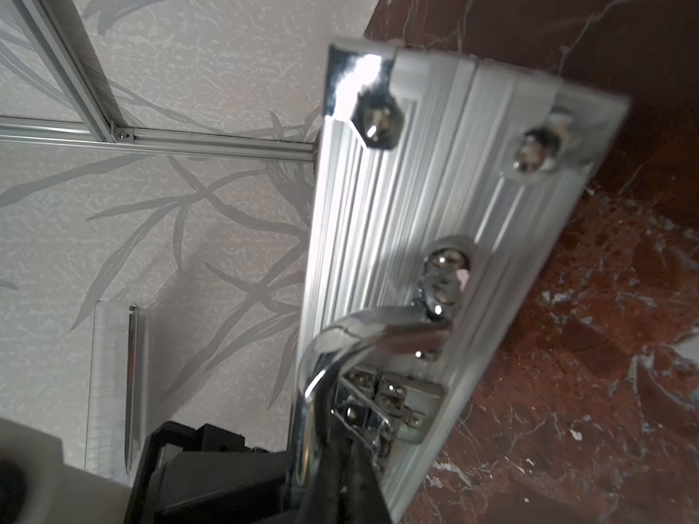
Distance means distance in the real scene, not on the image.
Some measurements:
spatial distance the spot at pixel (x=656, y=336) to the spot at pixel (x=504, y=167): 0.142 m.
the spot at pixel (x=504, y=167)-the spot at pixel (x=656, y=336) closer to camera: The spot at pixel (x=504, y=167).
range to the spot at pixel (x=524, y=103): 0.065 m.
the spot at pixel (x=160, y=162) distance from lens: 0.662 m.
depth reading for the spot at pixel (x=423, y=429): 0.116 m.
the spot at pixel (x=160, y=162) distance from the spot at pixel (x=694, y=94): 0.750 m.
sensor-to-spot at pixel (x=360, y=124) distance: 0.068 m.
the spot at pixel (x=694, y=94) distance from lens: 0.140 m.
